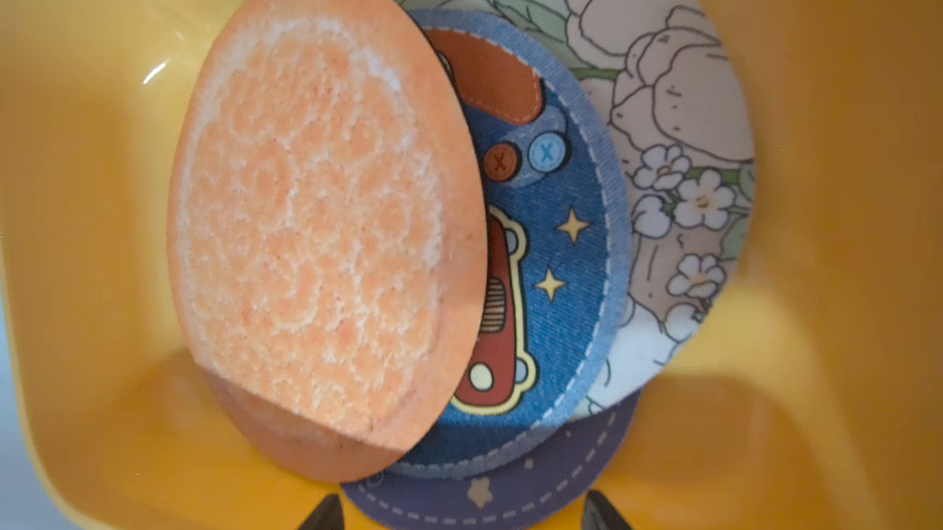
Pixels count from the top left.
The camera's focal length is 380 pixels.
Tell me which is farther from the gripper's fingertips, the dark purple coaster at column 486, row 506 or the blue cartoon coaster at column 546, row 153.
The blue cartoon coaster

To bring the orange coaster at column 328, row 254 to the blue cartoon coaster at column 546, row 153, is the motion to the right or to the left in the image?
Right

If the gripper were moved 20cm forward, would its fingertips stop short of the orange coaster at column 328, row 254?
No

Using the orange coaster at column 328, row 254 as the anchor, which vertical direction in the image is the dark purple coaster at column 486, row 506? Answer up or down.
Down

